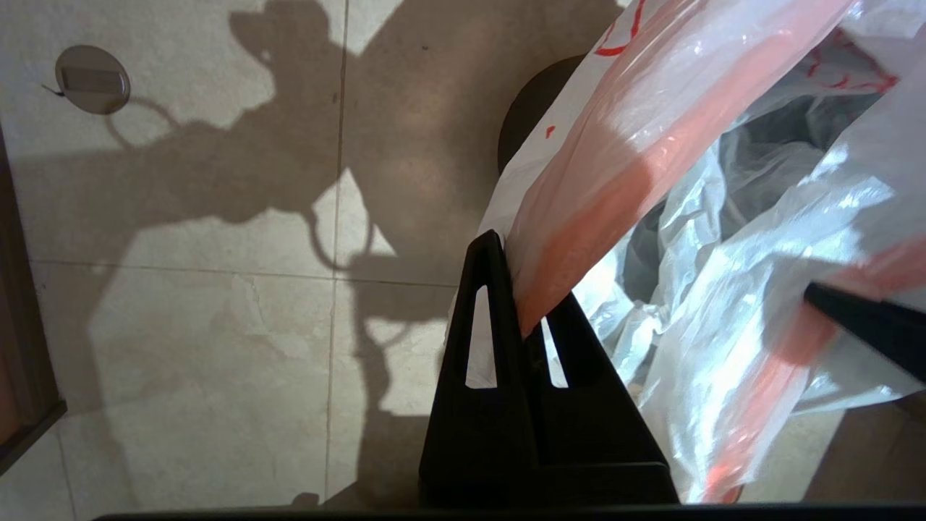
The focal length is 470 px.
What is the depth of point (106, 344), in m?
0.537
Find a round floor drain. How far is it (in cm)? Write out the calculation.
Location: (92, 79)
Edge pixels: (76, 106), (109, 52)
Size in the image = √((109 − 76)² + (106 − 52)²) = 63 px
Actual size ≈ 6.2 cm
Distance from the camera = focal length × actual size / size in the image = 470 × 6.2 / 63 = 46.3 cm
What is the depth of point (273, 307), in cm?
54.8
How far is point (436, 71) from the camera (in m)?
0.486
